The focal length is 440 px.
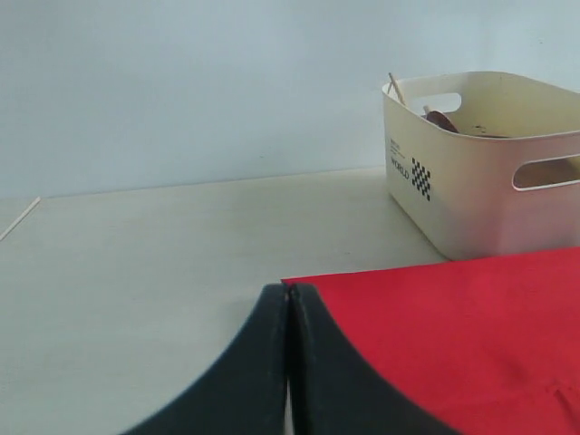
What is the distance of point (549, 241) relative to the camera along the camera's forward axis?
1.414 ft

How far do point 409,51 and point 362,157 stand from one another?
6.39 inches

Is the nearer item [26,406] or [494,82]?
[26,406]

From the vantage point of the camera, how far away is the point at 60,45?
0.579 m

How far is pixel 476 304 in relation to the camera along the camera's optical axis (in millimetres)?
369

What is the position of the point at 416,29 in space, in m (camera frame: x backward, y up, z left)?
(-0.591, 0.221, -0.168)

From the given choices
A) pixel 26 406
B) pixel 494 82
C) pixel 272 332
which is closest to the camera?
pixel 272 332

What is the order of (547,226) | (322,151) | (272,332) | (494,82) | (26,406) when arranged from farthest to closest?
(322,151) → (494,82) → (547,226) → (26,406) → (272,332)

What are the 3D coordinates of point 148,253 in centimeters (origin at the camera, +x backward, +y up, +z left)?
(-51.7, -6.5, 16.2)

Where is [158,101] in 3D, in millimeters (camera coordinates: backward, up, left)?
(-620, 132, 181)

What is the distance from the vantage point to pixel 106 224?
1.934 ft

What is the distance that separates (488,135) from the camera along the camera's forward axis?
597 millimetres

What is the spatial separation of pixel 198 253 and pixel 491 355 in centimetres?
31.4

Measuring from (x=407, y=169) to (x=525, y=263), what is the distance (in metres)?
0.153

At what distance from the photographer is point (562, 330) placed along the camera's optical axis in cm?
34.1

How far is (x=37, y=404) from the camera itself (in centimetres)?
34.1

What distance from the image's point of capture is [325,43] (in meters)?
0.593

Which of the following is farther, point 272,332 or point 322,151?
point 322,151

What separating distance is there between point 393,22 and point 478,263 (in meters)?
0.338

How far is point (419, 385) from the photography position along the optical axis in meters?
0.305

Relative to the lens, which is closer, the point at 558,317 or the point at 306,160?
the point at 558,317

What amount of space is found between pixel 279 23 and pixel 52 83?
1.029ft

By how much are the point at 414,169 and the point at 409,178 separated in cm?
2.3
